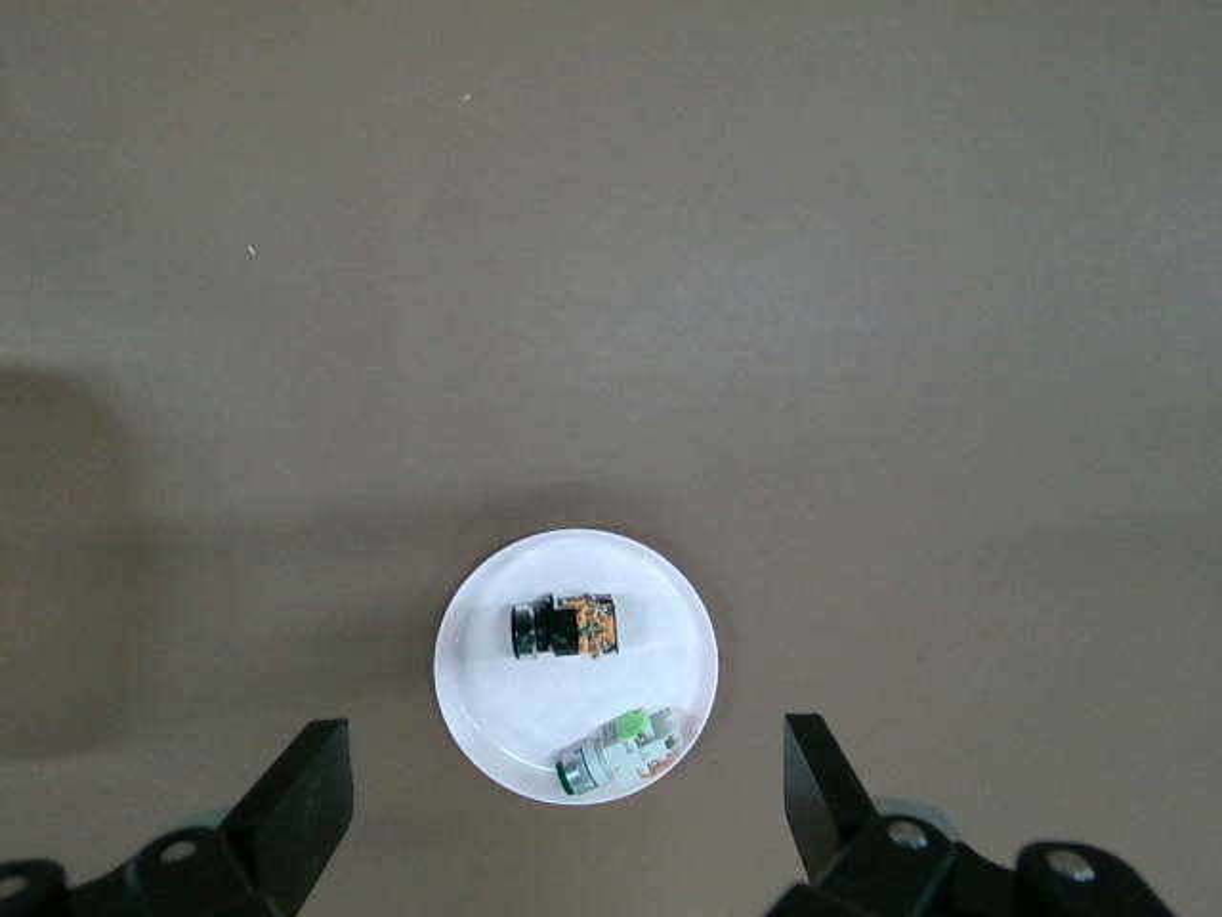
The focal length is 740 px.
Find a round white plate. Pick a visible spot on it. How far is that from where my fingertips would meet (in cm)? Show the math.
Where the fingertips would meet: pixel (566, 730), depth ≈ 16.4 cm
Round white plate: pixel (516, 711), depth ≈ 49.5 cm
Ahead = object depth - fingertip depth = 49.5 - 16.4 = 33.1 cm
Right of the fingertips ≈ -5.5 cm
Down from the fingertips ≈ 10.8 cm
Total distance = √(ahead² + right² + down²) = √(33.1² + (-5.5)² + 10.8²) = 35.2 cm
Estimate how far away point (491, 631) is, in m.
0.490
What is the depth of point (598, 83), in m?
0.468
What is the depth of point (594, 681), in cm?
49.6
